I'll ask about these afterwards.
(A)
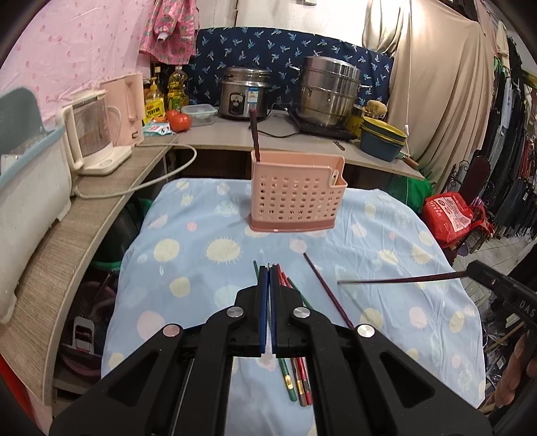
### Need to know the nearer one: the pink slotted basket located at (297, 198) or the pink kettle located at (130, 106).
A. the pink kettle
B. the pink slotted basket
B.

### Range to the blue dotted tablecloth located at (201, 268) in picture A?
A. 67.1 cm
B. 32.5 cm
B.

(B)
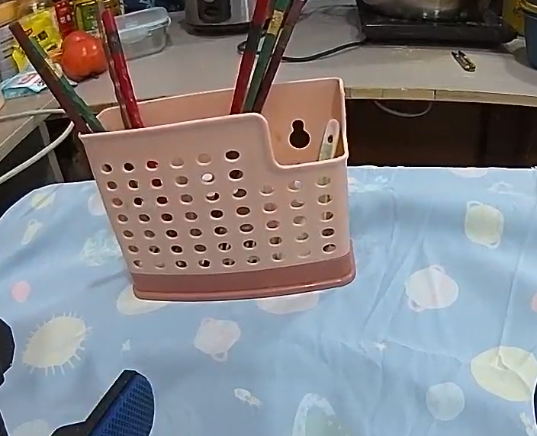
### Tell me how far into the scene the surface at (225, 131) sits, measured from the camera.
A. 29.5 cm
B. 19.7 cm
A.

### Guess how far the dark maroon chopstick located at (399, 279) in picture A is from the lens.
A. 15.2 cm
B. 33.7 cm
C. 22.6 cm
B.

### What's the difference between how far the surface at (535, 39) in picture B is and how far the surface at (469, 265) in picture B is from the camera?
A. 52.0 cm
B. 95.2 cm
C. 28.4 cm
C.

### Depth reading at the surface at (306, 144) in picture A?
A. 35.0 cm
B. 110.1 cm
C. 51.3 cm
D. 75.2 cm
D.

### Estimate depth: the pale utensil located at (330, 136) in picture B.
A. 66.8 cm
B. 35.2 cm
B.

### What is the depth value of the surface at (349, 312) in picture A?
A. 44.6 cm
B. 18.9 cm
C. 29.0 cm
C.

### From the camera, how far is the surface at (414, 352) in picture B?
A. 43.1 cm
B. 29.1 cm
B.

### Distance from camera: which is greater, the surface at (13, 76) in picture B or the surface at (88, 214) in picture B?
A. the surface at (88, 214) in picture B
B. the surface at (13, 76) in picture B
B.

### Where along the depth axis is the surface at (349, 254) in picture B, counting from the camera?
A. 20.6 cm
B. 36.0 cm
B.

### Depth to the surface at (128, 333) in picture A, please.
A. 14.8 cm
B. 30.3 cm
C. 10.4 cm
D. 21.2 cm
D.

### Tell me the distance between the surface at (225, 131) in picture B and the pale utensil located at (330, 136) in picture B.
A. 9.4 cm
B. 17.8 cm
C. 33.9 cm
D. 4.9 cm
A.

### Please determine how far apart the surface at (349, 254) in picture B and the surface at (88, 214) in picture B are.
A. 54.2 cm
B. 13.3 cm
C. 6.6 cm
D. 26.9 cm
D.

